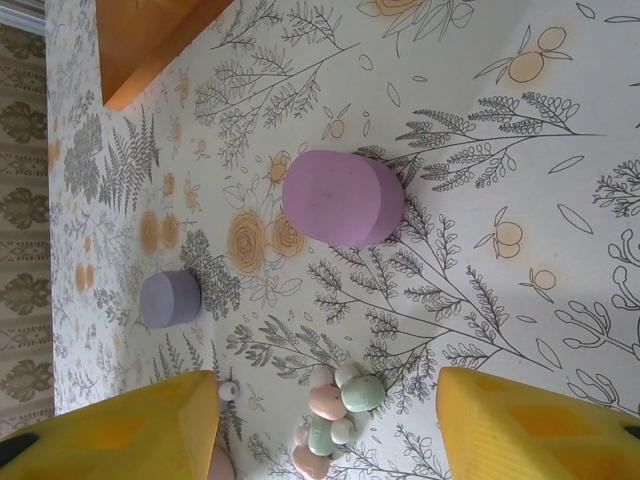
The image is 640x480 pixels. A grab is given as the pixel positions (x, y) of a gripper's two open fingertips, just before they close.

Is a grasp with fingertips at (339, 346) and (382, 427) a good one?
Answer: Yes

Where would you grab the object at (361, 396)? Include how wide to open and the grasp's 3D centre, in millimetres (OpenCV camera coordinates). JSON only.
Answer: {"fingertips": [[313, 342], [421, 439]], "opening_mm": 71, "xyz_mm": [19, 70, 188]}

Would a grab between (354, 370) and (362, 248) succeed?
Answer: No

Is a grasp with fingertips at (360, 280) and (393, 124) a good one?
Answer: Yes

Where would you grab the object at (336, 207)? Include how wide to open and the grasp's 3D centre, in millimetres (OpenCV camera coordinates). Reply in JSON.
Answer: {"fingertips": [[342, 263], [361, 132]], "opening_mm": 63, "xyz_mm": [14, -19, 186]}

